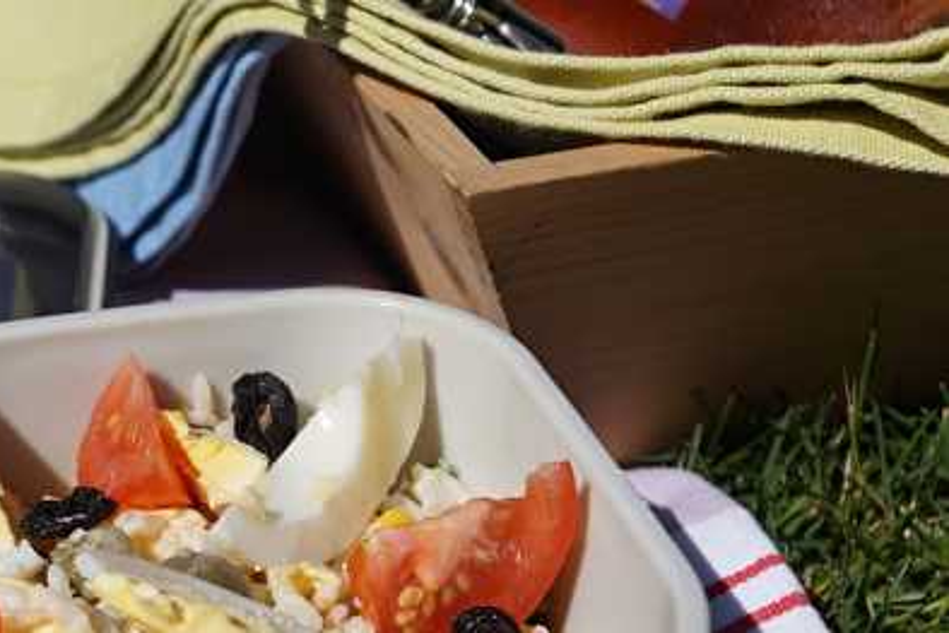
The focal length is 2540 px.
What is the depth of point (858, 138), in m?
0.535
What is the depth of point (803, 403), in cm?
60.2
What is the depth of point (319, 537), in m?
0.495
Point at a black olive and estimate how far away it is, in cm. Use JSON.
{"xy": [66, 513], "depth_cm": 49.3}
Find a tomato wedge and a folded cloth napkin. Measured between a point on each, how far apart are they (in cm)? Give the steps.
Tomato wedge: pixel (136, 448), depth ≈ 50.8 cm
Folded cloth napkin: pixel (184, 157), depth ≈ 64.4 cm
Gap in the image plane ≈ 6.7 cm
Depth gap = 64.4 - 50.8 = 13.6 cm
Total distance = √(gap in the image plane² + depth gap²) = √(6.7² + 13.6²) = 15.2 cm
